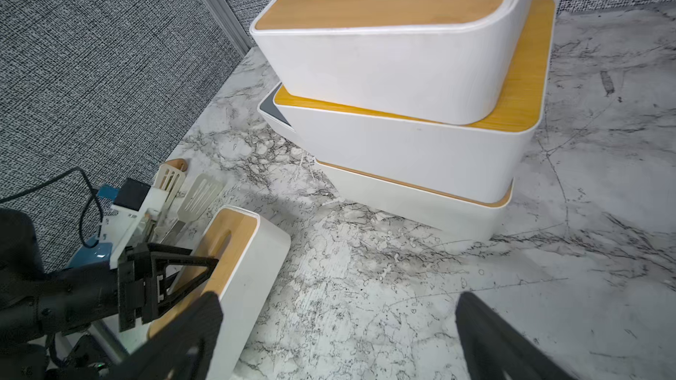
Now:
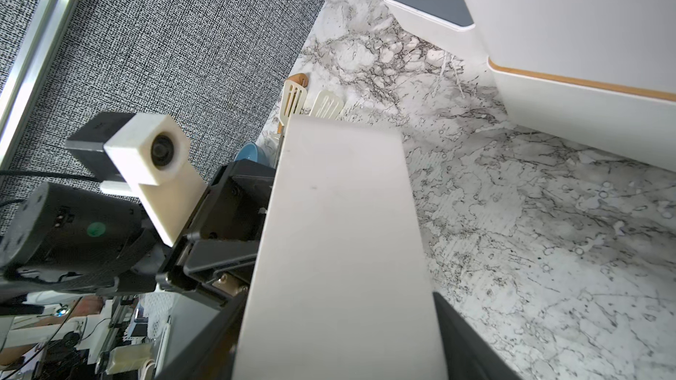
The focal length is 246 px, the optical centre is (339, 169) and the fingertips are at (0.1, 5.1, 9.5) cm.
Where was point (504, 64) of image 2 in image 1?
[324, 160]
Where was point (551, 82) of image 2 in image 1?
[350, 172]
